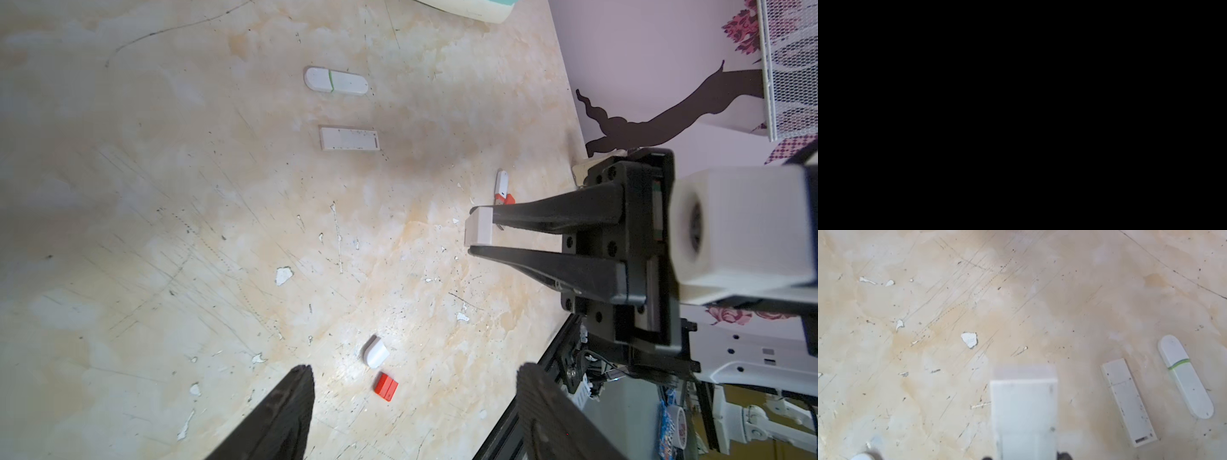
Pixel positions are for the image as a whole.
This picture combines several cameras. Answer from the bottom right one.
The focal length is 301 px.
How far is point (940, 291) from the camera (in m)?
0.247
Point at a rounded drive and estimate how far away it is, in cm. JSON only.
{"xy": [1186, 376], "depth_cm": 22.9}
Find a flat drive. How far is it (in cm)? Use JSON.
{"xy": [1129, 408], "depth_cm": 21.5}
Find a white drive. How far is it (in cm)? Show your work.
Pixel: (1024, 402)
Opposite edges: (997, 450), (1056, 447)
Size in pixels = √((1056 - 997)² + (450 - 447)²) = 59 px
Actual size ≈ 1.7 cm
Depth = focal length × actual size / size in pixels = 301 × 1.7 / 59 = 8.7 cm
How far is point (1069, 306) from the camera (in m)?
0.251
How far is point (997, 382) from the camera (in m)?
0.084
